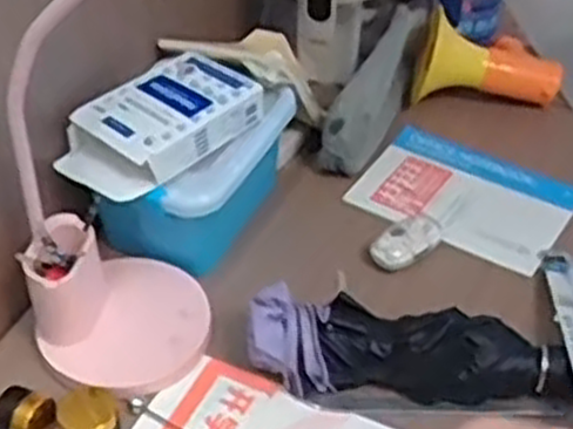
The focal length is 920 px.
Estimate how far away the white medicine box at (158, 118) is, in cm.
78.0
